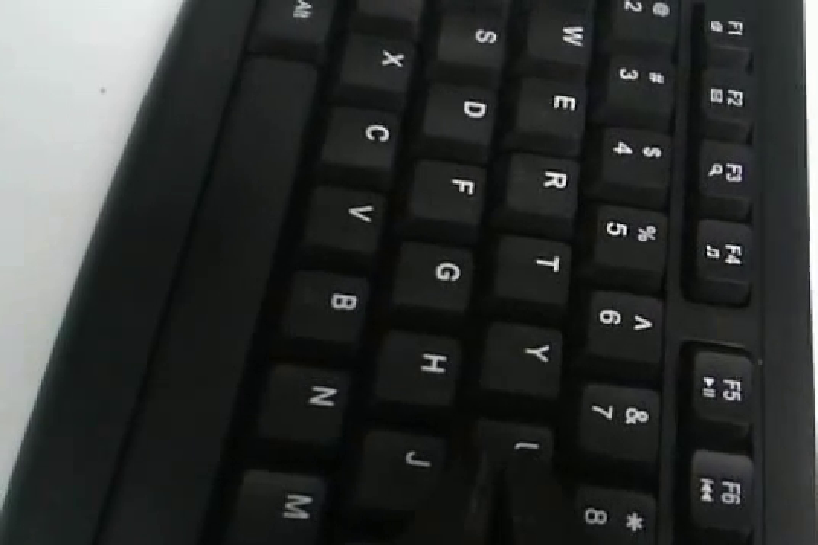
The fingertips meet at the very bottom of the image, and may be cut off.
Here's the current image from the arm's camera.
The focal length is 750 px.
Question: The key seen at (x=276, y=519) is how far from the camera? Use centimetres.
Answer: 12.5cm

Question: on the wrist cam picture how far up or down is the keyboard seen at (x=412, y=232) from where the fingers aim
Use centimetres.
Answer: up: 4.0cm

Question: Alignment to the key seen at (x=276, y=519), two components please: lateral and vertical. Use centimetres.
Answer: left: 3.6cm, then up: 0.1cm

